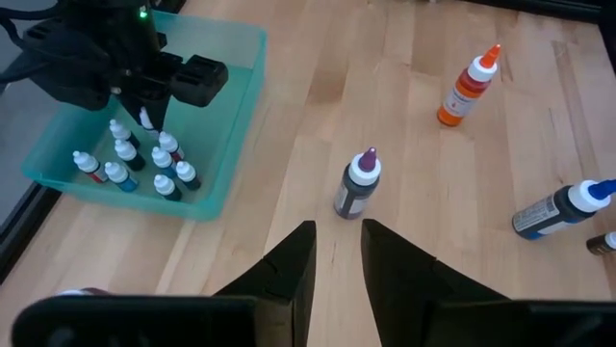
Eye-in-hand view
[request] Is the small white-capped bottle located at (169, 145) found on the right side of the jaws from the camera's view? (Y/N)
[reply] N
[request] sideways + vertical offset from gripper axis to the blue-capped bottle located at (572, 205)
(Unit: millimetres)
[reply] right: 239 millimetres, down: 71 millimetres
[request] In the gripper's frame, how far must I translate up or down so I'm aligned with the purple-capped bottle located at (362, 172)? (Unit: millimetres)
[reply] down: 36 millimetres
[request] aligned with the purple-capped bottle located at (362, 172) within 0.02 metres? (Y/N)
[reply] N
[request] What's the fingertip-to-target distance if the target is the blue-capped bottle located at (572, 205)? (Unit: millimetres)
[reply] 303 millimetres
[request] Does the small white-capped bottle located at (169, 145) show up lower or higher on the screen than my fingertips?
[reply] higher
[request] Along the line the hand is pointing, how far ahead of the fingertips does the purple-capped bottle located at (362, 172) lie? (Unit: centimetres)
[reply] 16.7 centimetres
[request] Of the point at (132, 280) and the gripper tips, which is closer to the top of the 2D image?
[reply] the gripper tips
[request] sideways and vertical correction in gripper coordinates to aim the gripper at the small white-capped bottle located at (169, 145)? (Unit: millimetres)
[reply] left: 169 millimetres, down: 30 millimetres
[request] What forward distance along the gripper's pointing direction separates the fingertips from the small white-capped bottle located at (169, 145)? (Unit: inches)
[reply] 9.5 inches
